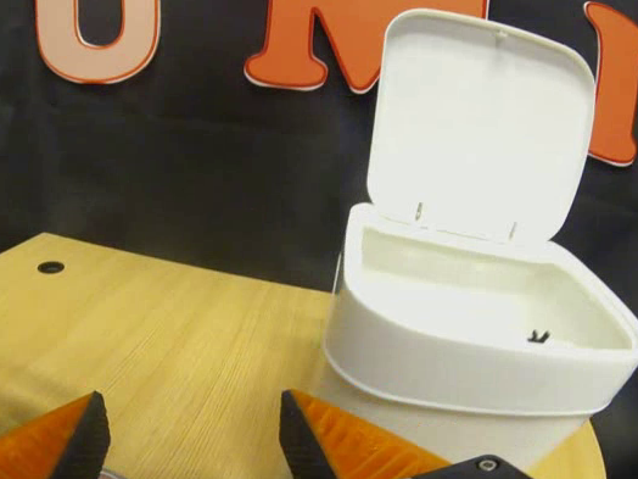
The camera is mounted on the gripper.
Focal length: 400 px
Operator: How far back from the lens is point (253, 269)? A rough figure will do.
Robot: 27 inches
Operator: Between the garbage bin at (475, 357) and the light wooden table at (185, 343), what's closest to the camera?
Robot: the garbage bin
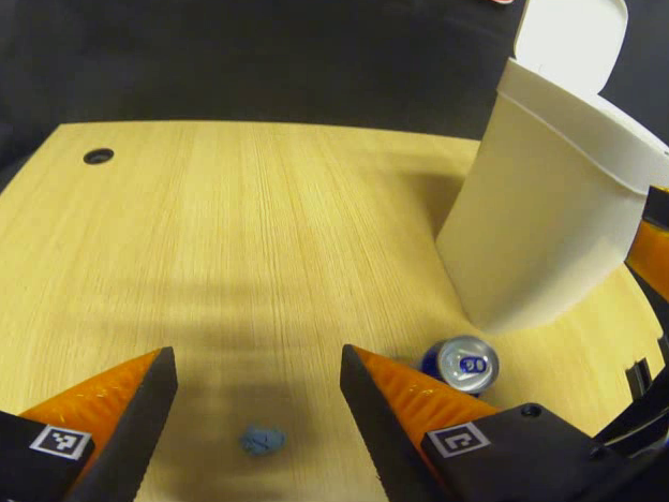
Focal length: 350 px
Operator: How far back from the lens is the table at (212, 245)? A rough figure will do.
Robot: 12 inches
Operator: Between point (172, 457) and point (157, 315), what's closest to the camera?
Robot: point (172, 457)
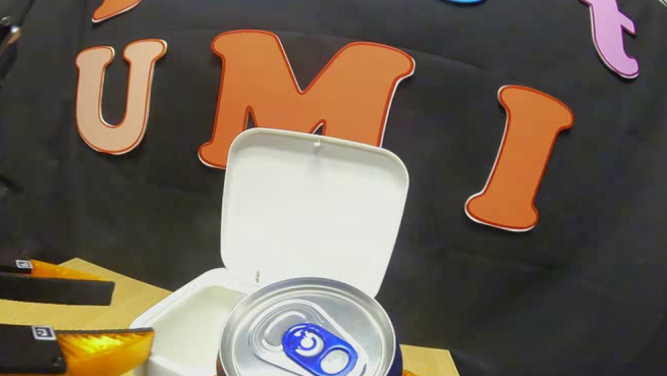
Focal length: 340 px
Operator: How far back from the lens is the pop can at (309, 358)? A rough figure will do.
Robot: 4 inches
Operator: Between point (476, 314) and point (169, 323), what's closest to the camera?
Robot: point (169, 323)
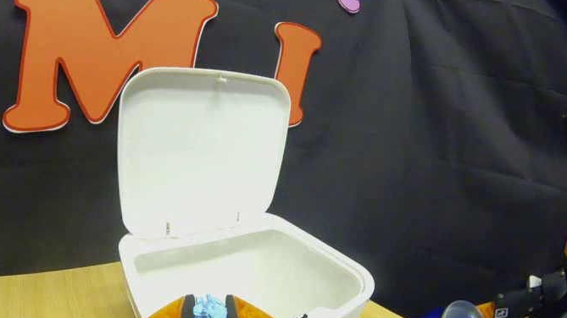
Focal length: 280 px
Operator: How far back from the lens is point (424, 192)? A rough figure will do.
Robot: 33 inches
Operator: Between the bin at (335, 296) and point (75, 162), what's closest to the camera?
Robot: the bin at (335, 296)
